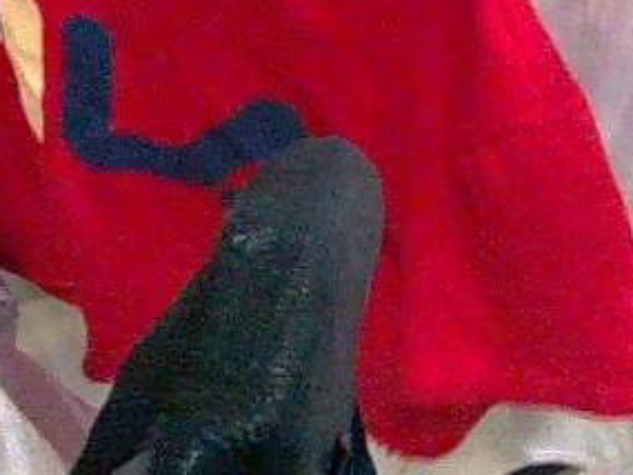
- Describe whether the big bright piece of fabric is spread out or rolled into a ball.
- It is loosely spread out, with some soft creases.
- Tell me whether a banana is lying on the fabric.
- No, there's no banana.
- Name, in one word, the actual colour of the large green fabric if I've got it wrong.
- Red
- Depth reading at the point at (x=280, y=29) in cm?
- 30.1cm
